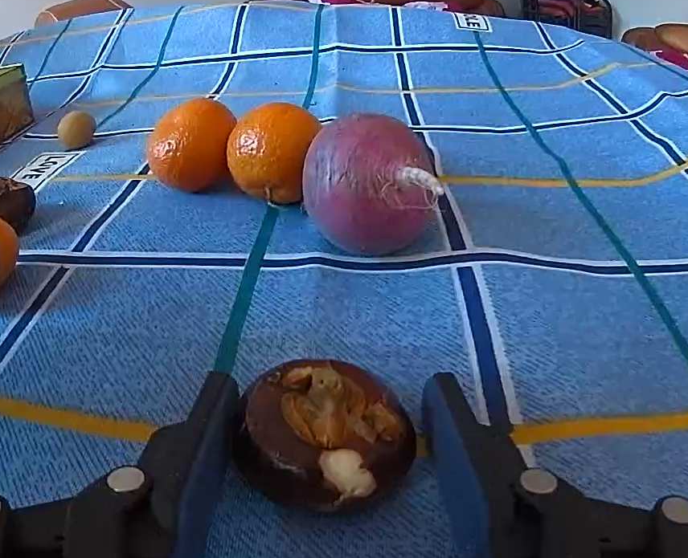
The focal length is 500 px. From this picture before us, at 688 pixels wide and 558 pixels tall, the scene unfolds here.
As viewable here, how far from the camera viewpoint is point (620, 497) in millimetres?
100

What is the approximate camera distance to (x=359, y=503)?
9.5 centimetres

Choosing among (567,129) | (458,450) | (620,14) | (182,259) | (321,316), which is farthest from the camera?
(620,14)

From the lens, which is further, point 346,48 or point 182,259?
point 346,48

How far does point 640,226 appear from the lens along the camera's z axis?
8.18 inches

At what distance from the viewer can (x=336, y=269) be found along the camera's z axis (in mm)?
177

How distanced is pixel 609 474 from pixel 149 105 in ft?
1.258

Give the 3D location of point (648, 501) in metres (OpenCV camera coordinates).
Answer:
(0.076, 0.056, 0.097)

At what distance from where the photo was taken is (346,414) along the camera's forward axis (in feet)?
0.328

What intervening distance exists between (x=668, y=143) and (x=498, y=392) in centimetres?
22.7

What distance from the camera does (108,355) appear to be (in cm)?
14.0

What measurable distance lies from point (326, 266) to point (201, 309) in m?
0.047

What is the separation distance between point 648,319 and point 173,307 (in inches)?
6.63

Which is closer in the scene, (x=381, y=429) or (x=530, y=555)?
(x=530, y=555)

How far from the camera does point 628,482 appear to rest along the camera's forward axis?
0.103 meters

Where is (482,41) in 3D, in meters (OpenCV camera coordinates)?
(0.134, -0.225, 0.419)

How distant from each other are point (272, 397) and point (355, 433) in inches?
0.79

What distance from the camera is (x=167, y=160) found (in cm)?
21.3

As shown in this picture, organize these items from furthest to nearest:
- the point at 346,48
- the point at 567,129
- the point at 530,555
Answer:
1. the point at 346,48
2. the point at 567,129
3. the point at 530,555

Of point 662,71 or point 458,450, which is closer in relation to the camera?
point 458,450

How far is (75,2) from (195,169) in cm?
160.0

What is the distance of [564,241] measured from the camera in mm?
197

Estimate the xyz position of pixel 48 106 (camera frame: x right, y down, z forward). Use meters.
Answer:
(-0.277, -0.160, 0.383)
